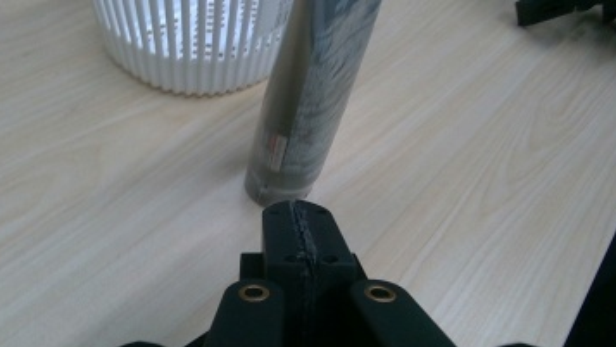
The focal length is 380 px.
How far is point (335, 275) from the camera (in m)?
0.08
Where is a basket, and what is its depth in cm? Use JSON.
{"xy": [192, 44], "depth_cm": 20.3}
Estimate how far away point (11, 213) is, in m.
0.19
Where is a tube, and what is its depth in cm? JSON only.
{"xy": [313, 95], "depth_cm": 14.7}
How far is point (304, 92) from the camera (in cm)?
14.7
